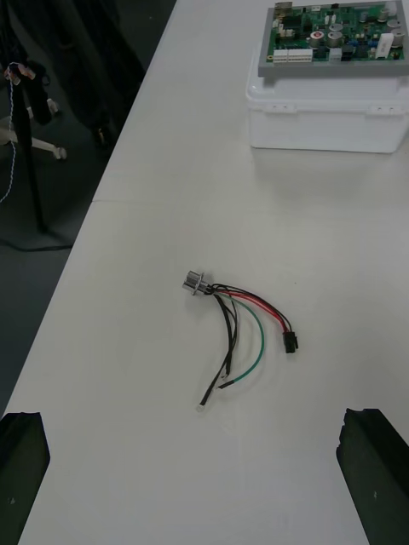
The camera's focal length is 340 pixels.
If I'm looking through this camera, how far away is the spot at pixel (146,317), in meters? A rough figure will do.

0.47 meters

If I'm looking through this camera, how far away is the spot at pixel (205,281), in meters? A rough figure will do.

0.48 meters

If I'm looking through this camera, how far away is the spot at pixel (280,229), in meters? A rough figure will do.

0.51 meters

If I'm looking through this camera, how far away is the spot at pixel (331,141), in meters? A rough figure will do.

0.54 meters

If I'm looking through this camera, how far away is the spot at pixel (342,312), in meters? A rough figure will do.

0.44 meters

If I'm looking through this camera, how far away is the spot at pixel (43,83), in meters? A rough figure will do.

0.78 meters

